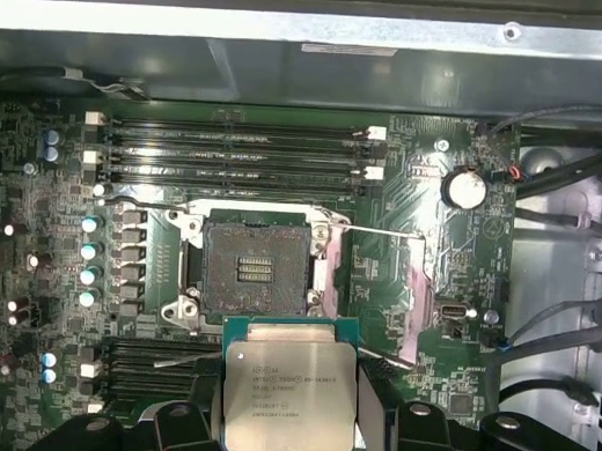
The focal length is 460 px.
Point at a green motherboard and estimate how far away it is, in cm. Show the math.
Location: (413, 217)
Endpoints: (4, 274), (507, 274)
Apparent size = 507 - 4 = 503 px
Physical size ≈ 28.8 cm
Depth = focal length × physical size / apparent size = 460 × 28.8 / 503 = 26.3 cm
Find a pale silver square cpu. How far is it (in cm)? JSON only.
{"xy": [290, 400], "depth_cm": 14.4}
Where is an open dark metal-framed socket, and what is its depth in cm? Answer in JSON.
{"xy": [250, 265], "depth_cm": 25.6}
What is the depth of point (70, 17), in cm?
10.6
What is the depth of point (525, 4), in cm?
10.4
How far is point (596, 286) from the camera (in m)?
0.270
